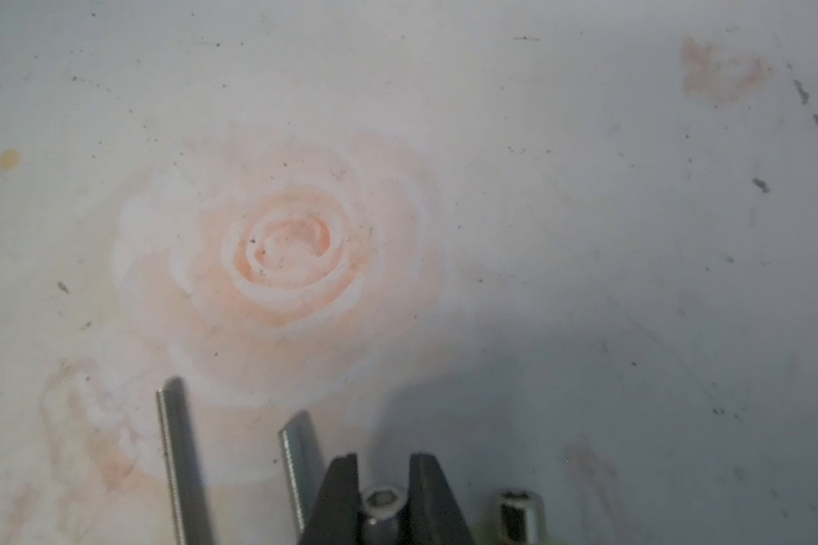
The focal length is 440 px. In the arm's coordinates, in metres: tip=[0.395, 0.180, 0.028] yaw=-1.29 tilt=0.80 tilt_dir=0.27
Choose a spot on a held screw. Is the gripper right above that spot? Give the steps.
Held screw: at (381, 515)
Spot straight below the gripper: (375, 474)
Offset right in the picture: about 0.001 m
Offset up in the picture: about -0.004 m
Picture right, in the arm's axes = (cos(yaw), sin(yaw)) = (cos(-1.29), sin(-1.29)) = (0.277, -0.961)
Picture up, in the arm's axes = (-sin(yaw), cos(yaw)) = (0.961, 0.277)
Move = offset right * picture right + offset up * picture up = 0.001 * (0.277, -0.961) + (-0.004) * (0.961, 0.277) = (-0.004, -0.002) m
Goal = tip + move = (0.395, 0.180) + (-0.004, -0.002) = (0.391, 0.178) m
Length of the move = sqrt((-0.004)^2 + (-0.002)^2) = 0.004 m
Lined up (within 0.02 m)? 0.004 < 0.02, so yes
